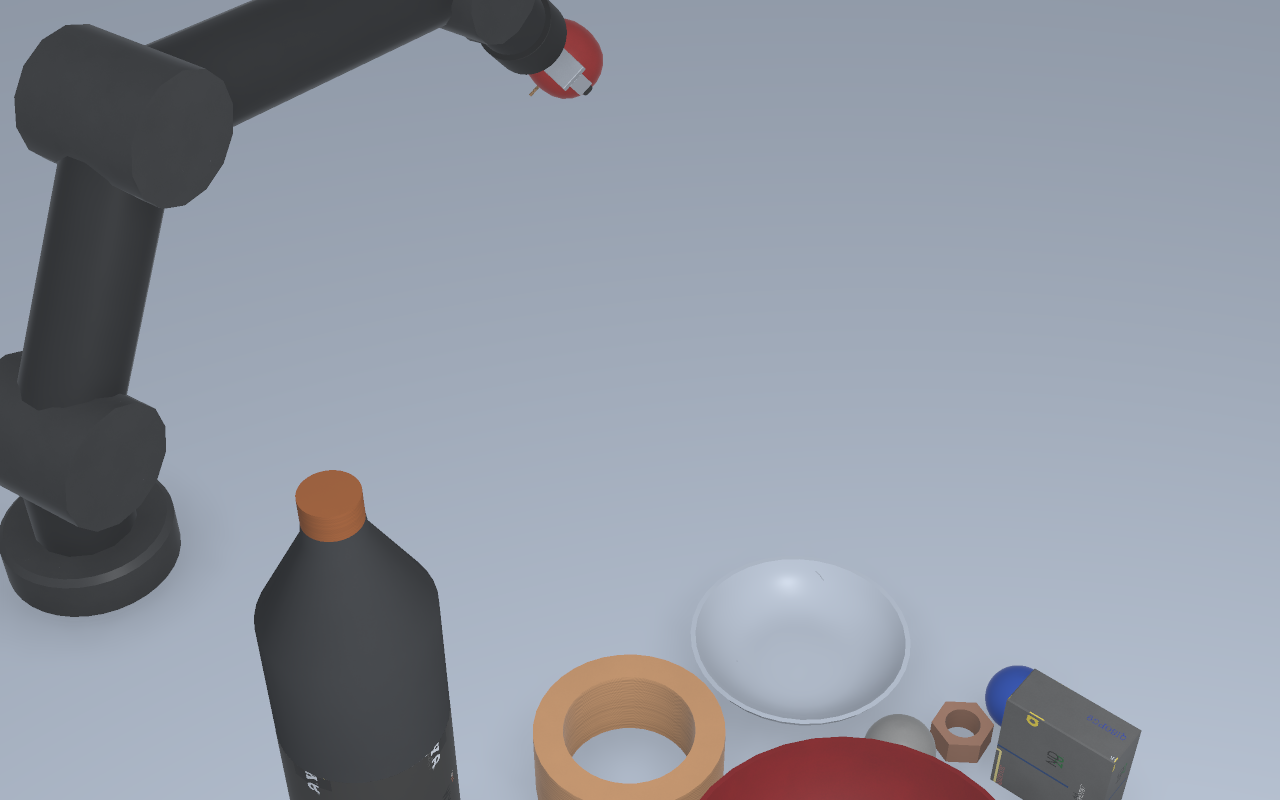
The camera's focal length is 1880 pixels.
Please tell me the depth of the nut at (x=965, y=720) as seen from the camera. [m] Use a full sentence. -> From the look of it, the nut at (x=965, y=720) is 1.130 m from the camera.
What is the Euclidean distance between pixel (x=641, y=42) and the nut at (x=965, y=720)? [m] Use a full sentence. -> The estimated distance from the nut at (x=965, y=720) to pixel (x=641, y=42) is 0.803 m.
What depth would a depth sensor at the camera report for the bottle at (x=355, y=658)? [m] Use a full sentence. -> The depth of the bottle at (x=355, y=658) is 0.863 m.
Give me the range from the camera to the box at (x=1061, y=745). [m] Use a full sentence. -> Relative to the camera, the box at (x=1061, y=745) sits at a depth of 1.046 m.
